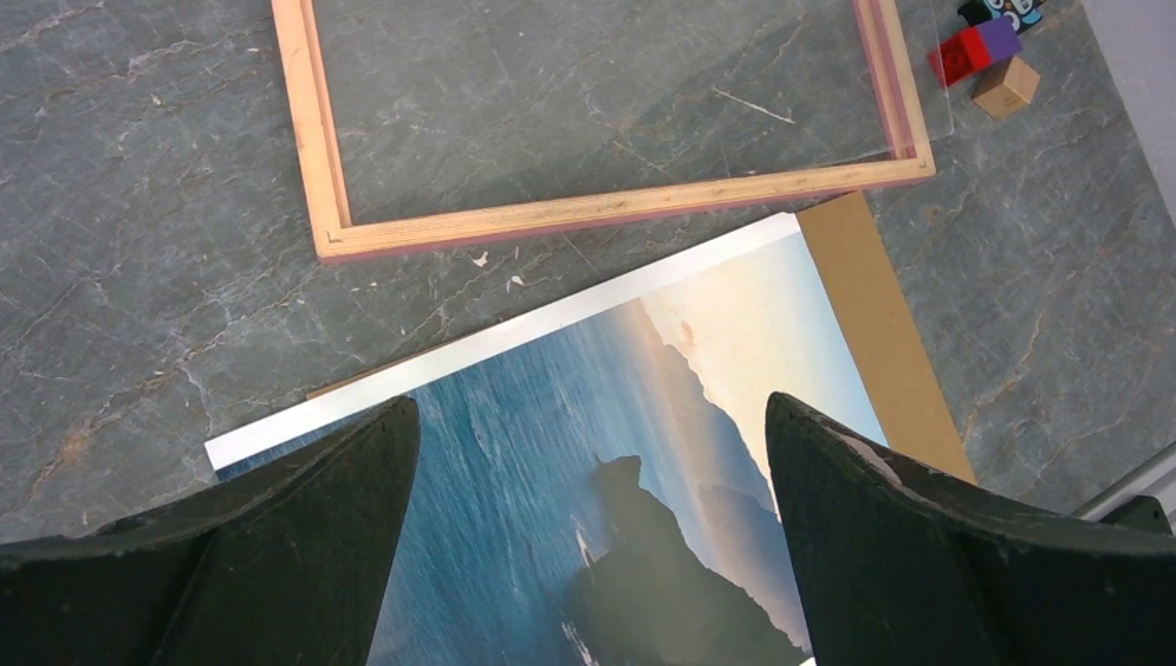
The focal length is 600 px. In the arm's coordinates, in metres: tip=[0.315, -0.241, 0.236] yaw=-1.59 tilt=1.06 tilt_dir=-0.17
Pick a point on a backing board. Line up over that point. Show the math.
Backing board: pixel (888, 348)
Spot straight below the gripper: (499, 422)
Error right in the picture ≈ 0.283 m
Error up in the picture ≈ 0.052 m
Picture right, in the arm's axes = (cos(yaw), sin(yaw)) = (cos(-1.59), sin(-1.59)) = (-0.019, -1.000)
Picture up, in the arm's axes = (-sin(yaw), cos(yaw)) = (1.000, -0.019)
Move = error right × picture right + error up × picture up = 0.283 × (-0.019, -1.000) + 0.052 × (1.000, -0.019) = (0.047, -0.284) m
New position = tip + move = (0.315, -0.241) + (0.047, -0.284) = (0.362, -0.525) m
Distance to move = √(0.047² + (-0.284)²) = 0.288 m
Lined up to begin with (within 0.02 m)? 0.288 ≥ 0.02, so no
